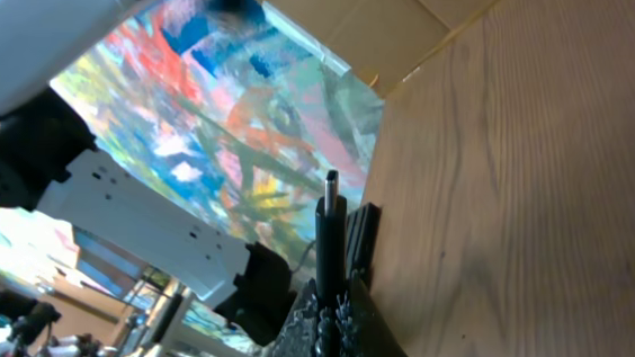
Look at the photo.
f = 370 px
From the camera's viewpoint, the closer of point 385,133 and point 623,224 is point 623,224.
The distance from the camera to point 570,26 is 43 centimetres.
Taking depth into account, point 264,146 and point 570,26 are 86 centimetres apart.
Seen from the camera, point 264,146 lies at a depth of 114 centimetres.
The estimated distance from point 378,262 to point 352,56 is 49 centimetres.
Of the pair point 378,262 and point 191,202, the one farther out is point 191,202.
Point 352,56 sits 81 centimetres from the camera.
